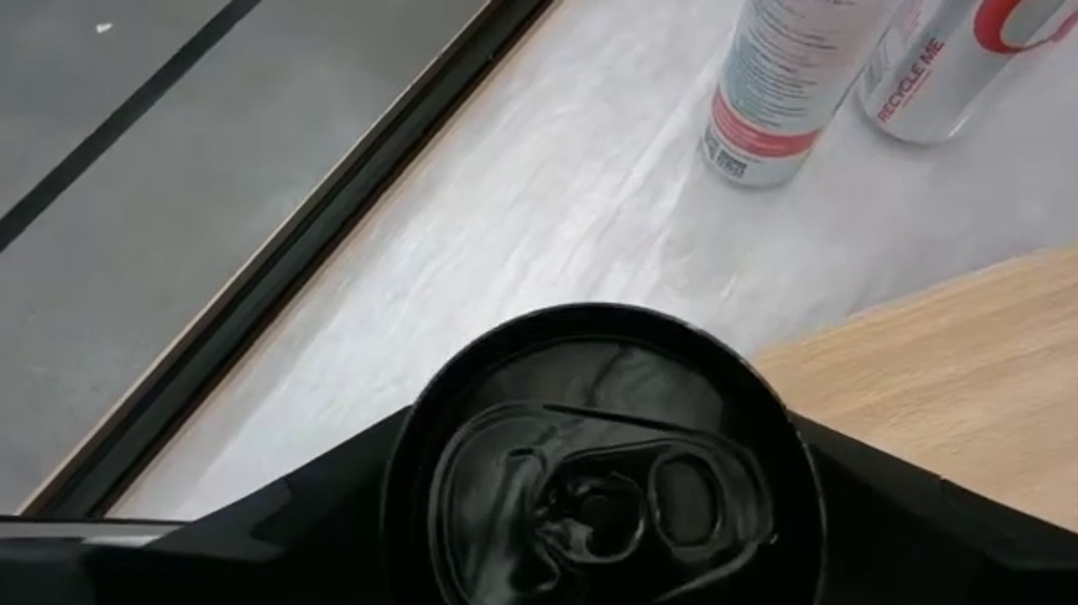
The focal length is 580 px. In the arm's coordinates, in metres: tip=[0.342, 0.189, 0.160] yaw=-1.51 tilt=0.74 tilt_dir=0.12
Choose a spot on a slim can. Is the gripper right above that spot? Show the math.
Slim can: pixel (602, 475)
Where the gripper would land: (587, 429)
Gap right in the picture: about 0.000 m
Gap up in the picture: about -0.014 m
Picture right, in the arm's axes = (cos(yaw), sin(yaw)) = (cos(-1.51), sin(-1.51)) = (0.061, -0.998)
Picture up, in the arm's axes = (-sin(yaw), cos(yaw)) = (0.998, 0.061)
Move = gap right * picture right + gap up * picture up = 0.000 * (0.061, -0.998) + (-0.014) * (0.998, 0.061) = (-0.014, -0.001) m
Goal = tip + move = (0.342, 0.189) + (-0.014, -0.001) = (0.328, 0.188) m
Length of the move = sqrt((-0.014)^2 + (-0.001)^2) = 0.014 m
Lined up (within 0.02 m)? 0.014 < 0.02, so yes
